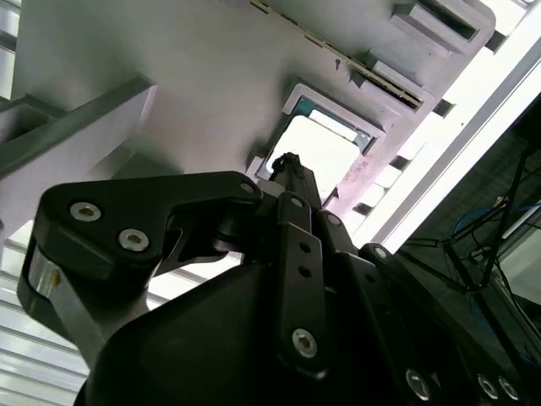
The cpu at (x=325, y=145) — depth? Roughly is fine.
about 19 centimeters
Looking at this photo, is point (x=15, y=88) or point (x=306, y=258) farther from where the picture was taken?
point (x=15, y=88)
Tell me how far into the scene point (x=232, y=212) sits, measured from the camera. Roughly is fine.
about 11 centimeters
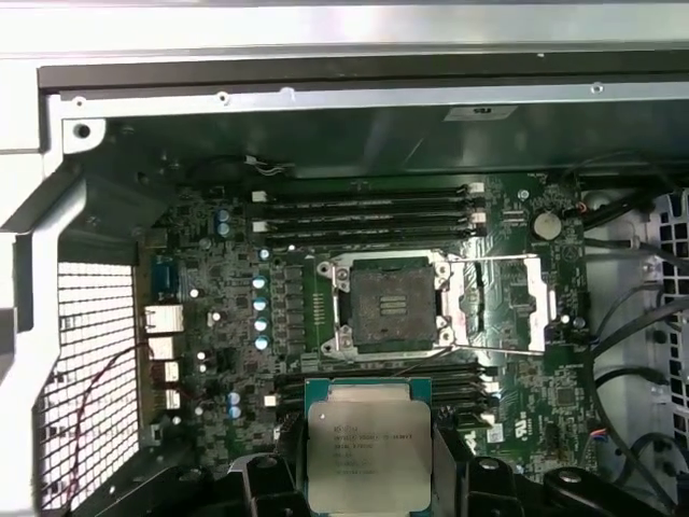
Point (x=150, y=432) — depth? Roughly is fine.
about 26 centimeters
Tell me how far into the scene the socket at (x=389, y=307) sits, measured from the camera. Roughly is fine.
about 30 centimeters
